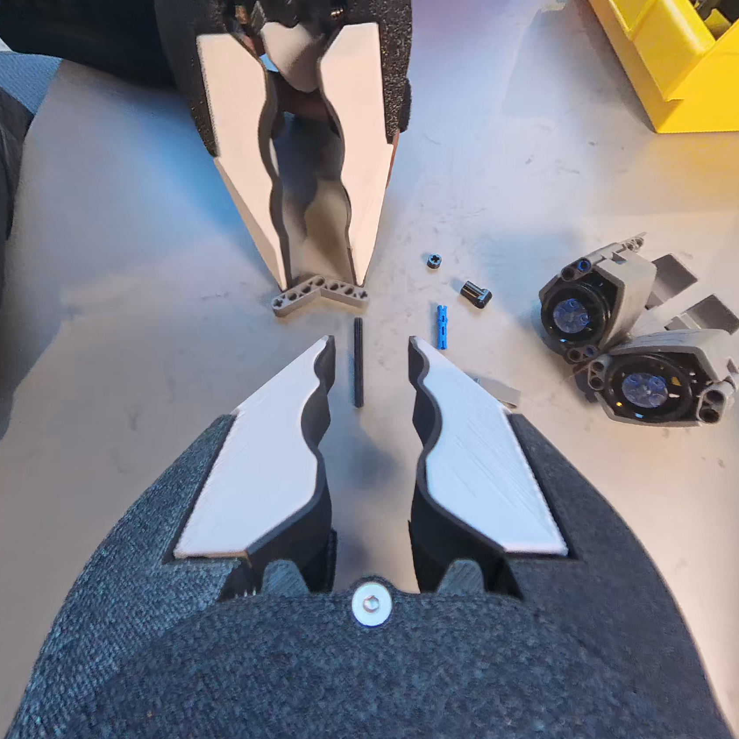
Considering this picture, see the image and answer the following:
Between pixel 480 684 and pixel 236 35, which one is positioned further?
pixel 236 35

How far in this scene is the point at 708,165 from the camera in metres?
0.236

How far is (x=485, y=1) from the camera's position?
29.4cm

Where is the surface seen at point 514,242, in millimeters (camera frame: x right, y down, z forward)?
(86, -75, 209)

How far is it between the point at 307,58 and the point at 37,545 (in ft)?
0.787

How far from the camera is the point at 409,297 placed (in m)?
0.193

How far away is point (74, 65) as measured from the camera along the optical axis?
0.816 feet

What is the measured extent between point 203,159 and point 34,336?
5.39 inches

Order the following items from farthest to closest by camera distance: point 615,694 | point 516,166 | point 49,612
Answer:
point 516,166
point 49,612
point 615,694

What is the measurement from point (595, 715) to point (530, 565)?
0.020 metres

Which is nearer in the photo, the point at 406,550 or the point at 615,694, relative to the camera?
the point at 615,694

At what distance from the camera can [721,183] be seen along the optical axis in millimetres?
230

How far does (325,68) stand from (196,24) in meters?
0.051

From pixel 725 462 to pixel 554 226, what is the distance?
0.152 metres

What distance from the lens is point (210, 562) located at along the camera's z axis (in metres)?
0.061

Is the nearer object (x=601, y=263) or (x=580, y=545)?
(x=580, y=545)

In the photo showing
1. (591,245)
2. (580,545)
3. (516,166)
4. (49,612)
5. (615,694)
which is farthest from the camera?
(516,166)

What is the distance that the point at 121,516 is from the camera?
15.1 cm

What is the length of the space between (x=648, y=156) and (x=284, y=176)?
243 millimetres

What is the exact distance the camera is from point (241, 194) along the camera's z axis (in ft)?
0.532

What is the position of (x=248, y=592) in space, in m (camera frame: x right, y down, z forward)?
(-0.022, 0.041, 0.064)

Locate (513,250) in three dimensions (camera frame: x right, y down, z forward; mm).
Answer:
(85, -69, 206)

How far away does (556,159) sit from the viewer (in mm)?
234
